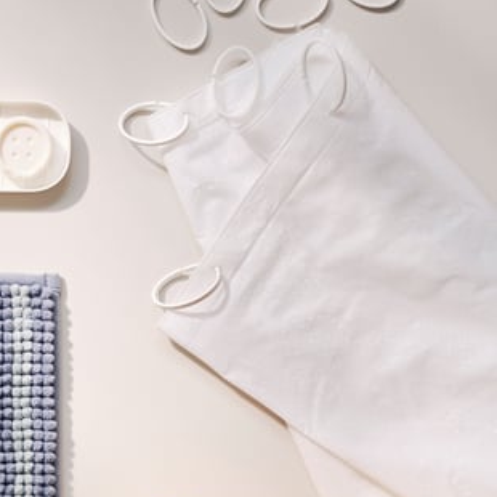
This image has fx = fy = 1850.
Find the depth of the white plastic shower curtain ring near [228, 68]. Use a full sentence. The estimated depth of the white plastic shower curtain ring near [228, 68] from the camera is 1.4 m.
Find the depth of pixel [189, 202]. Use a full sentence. The estimated depth of pixel [189, 202] from the camera is 1.4 m.
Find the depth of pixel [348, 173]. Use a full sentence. The estimated depth of pixel [348, 173] from the camera is 1.4 m.
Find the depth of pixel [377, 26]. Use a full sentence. The estimated depth of pixel [377, 26] from the camera is 1.4 m.
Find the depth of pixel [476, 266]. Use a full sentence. The estimated depth of pixel [476, 266] from the camera is 1.4 m.
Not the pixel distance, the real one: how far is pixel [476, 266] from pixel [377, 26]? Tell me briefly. Pixel [476, 266] and pixel [377, 26] are 0.2 m apart.
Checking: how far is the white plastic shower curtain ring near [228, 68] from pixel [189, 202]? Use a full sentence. The distance from the white plastic shower curtain ring near [228, 68] to pixel [189, 202] is 0.1 m.
